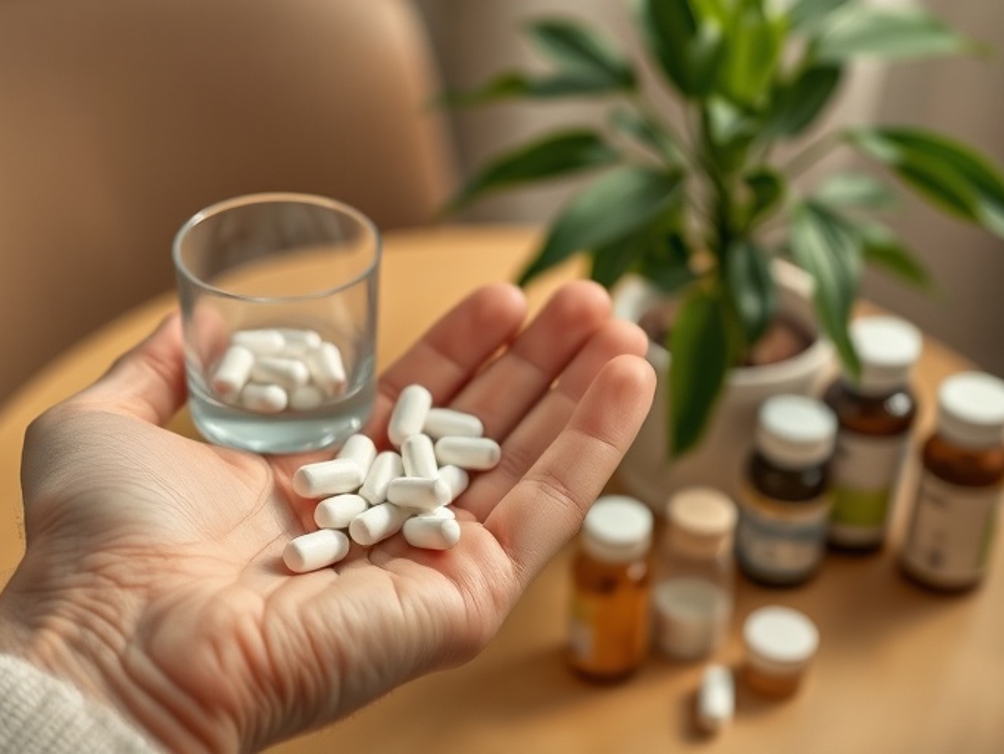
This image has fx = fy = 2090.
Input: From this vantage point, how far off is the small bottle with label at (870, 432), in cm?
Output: about 80.2 cm
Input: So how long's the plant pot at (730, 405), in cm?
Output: about 11.0 cm
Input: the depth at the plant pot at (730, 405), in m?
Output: about 0.809 m
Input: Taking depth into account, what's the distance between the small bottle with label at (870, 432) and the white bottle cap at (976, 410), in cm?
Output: about 4.1 cm
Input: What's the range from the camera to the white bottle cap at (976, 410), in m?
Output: about 0.786 m
